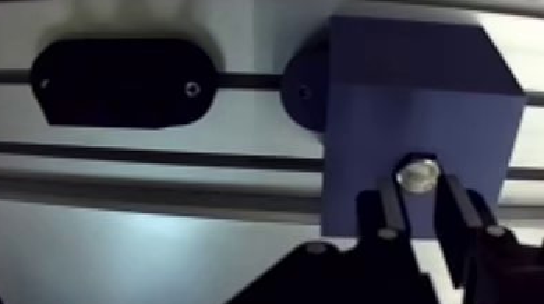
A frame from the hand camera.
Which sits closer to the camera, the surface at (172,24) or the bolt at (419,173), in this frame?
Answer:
The closer one is the bolt at (419,173).
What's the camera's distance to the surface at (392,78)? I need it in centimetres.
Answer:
19.3 cm.
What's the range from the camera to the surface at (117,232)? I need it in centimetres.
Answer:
It's roughly 32.3 cm from the lens.
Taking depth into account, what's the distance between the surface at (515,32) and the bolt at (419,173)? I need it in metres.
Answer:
Straight line: 0.097 m.
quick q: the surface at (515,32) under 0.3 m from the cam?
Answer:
Yes.
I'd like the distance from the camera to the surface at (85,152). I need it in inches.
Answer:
About 12.1 in.
